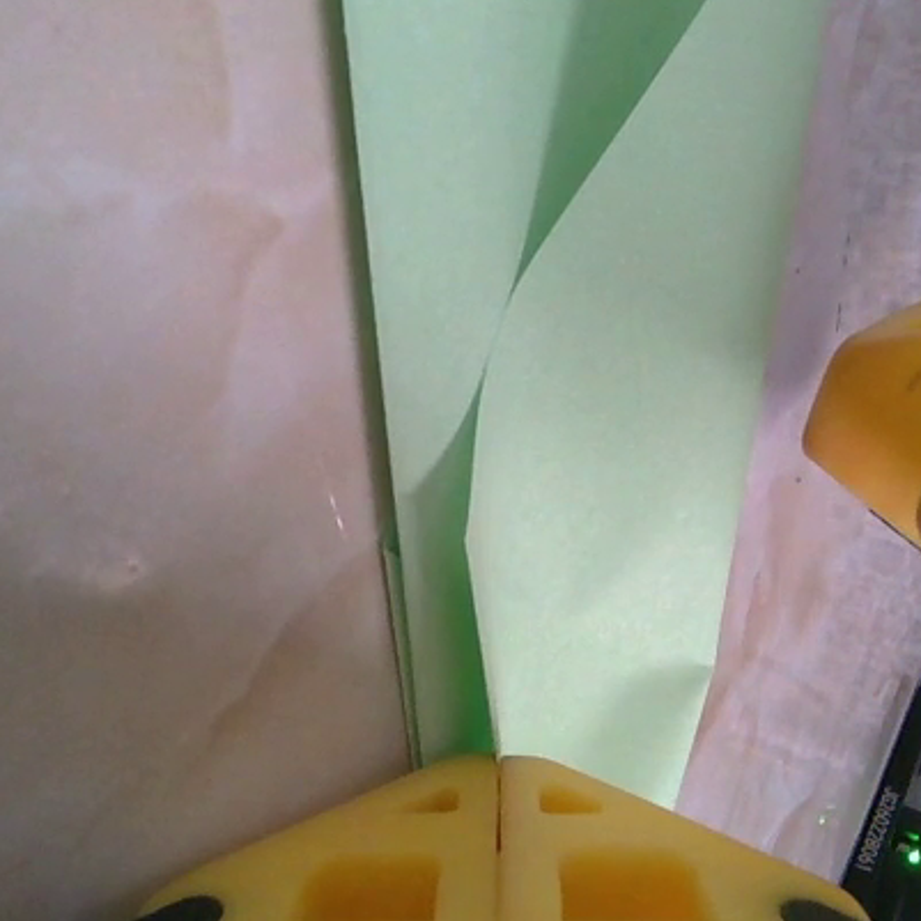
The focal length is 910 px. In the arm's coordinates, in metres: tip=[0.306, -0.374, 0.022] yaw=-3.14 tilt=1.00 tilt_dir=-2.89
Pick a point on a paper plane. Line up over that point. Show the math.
Paper plane: at (621, 492)
Going straight down, the gripper lands at: (452, 785)
Gap right in the image ≈ 0.032 m
Gap up in the image ≈ 0.025 m
Image right, in the arm's axes = (cos(yaw), sin(yaw)) = (cos(-3.14), sin(-3.14)) = (-1.000, -0.002)
Image up, in the arm's axes = (-sin(yaw), cos(yaw)) = (0.002, -1.000)
Move = gap right × image right + gap up × image up = 0.032 × (-1.000, -0.002) + 0.025 × (0.002, -1.000) = (-0.032, -0.025) m
Goal = tip + move = (0.306, -0.374) + (-0.032, -0.025) = (0.274, -0.399) m
Length of the move = √((-0.032)² + (-0.025)²) = 0.041 m
Lined up before moving (within 0.02 m)? 0.041 ≥ 0.02, so no
